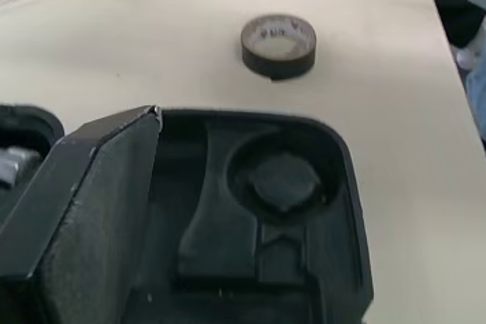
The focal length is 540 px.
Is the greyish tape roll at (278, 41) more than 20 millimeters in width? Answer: Yep
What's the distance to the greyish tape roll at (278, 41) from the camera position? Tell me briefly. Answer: The camera sees the greyish tape roll at (278, 41) at a depth of 36 centimeters.
